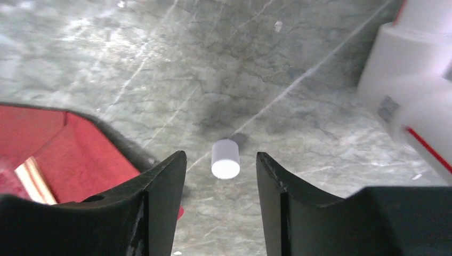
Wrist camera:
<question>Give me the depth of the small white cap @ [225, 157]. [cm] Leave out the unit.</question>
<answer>16</answer>
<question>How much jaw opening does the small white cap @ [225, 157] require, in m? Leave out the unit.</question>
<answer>0.02</answer>
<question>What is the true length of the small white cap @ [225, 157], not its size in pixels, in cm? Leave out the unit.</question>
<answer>3</answer>
